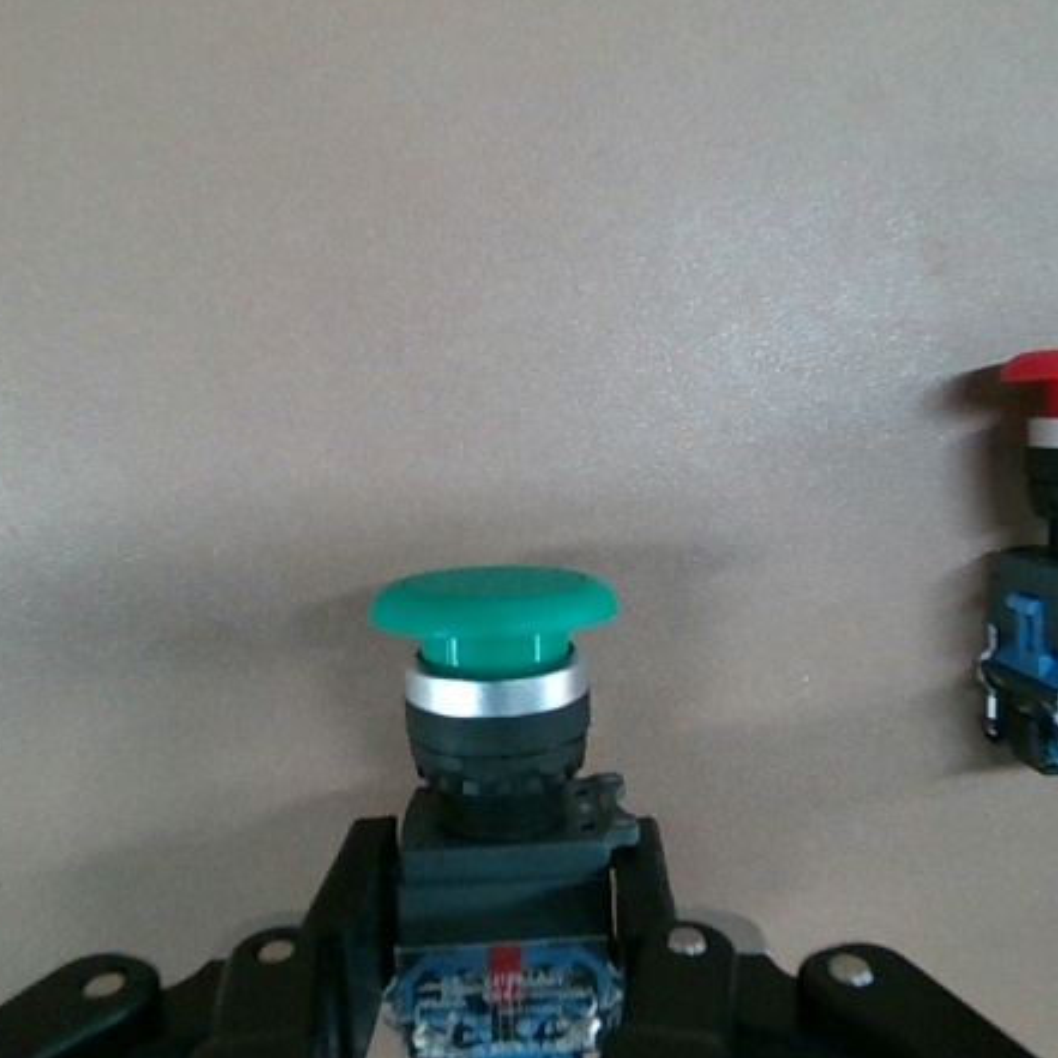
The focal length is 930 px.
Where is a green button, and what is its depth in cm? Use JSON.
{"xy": [493, 622], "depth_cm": 13.6}
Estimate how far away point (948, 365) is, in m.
0.180
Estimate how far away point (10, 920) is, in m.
0.182
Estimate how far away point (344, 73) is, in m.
0.173
